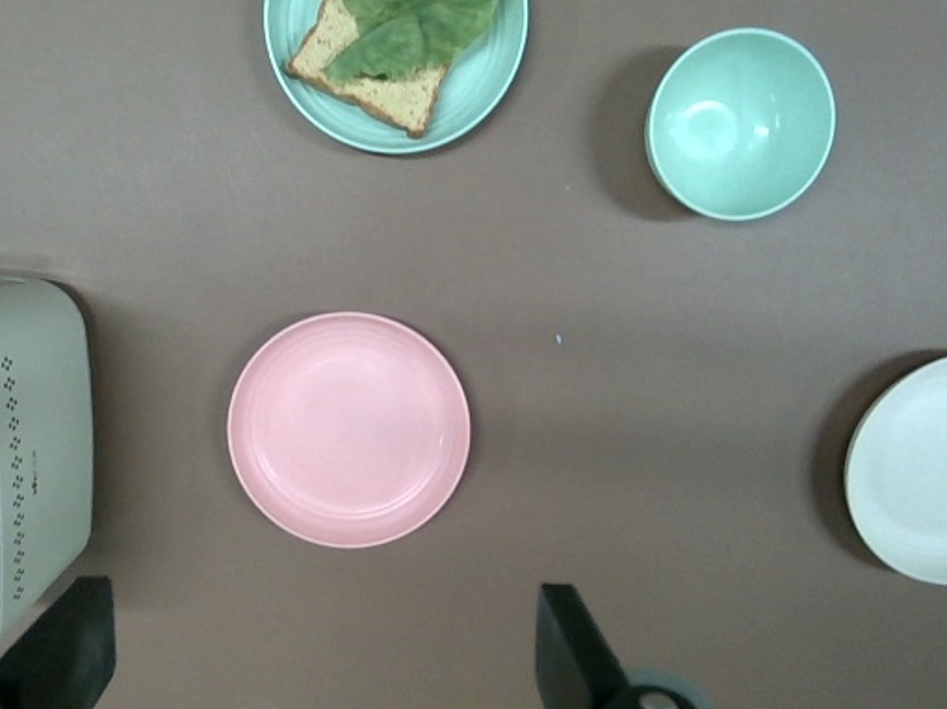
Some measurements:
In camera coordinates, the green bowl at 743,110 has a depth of 55.6 centimetres.
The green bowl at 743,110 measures 13.8 centimetres across.
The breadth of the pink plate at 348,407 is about 20.0 centimetres.
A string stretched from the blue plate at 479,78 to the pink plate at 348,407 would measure 28.4 centimetres.
